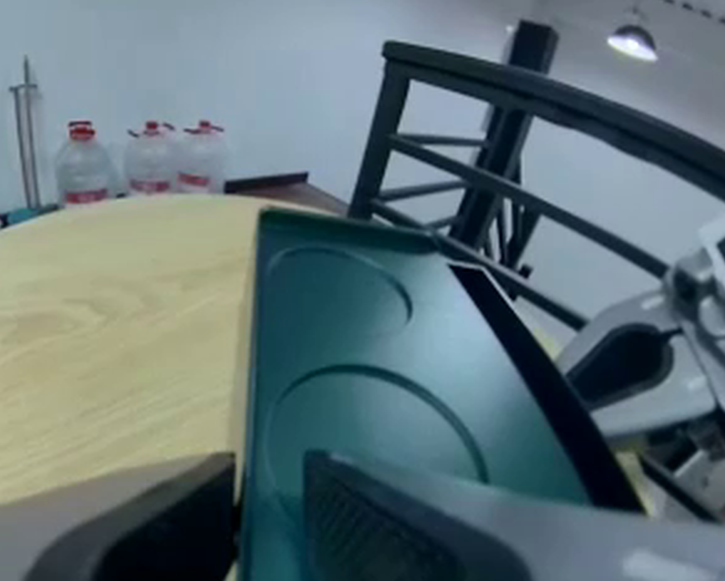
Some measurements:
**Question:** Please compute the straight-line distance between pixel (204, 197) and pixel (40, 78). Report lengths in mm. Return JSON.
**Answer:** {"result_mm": 1405}

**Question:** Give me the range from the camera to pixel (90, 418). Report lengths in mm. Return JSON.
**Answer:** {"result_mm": 170}

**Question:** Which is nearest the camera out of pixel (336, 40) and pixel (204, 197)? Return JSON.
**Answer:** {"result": "pixel (204, 197)"}

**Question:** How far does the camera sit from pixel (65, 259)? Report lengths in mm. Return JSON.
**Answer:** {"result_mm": 260}

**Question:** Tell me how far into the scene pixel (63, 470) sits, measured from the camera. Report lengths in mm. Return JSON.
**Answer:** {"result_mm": 141}

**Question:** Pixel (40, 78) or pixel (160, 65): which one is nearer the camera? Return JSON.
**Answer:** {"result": "pixel (40, 78)"}

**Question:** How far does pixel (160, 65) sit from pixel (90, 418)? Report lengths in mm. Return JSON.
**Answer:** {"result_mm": 1837}

